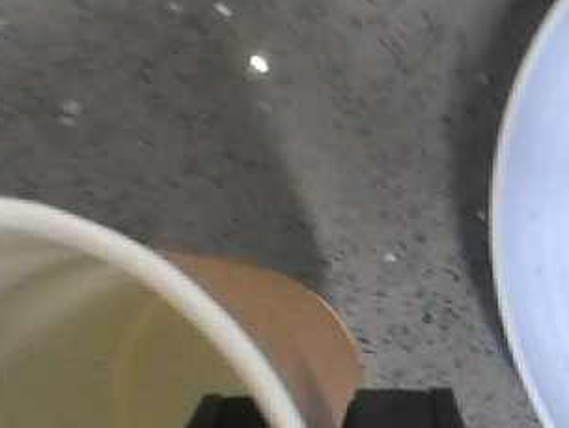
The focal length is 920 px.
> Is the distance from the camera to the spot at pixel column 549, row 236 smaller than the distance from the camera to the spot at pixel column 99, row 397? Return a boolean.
false
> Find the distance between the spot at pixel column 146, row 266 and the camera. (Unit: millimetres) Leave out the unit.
90
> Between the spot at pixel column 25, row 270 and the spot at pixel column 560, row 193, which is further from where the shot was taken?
spot at pixel column 560, row 193
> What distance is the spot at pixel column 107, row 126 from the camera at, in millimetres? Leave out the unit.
286
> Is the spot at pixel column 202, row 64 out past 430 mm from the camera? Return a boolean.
false
